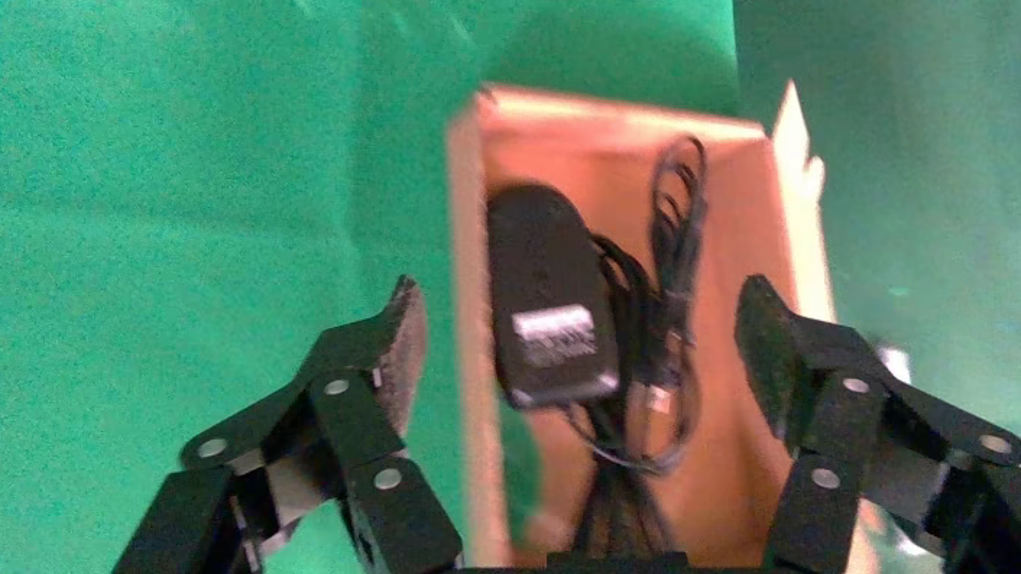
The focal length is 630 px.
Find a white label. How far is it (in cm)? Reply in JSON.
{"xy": [556, 324], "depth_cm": 31.0}
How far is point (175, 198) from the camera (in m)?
0.27
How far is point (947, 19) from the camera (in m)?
0.62
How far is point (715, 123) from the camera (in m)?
0.36
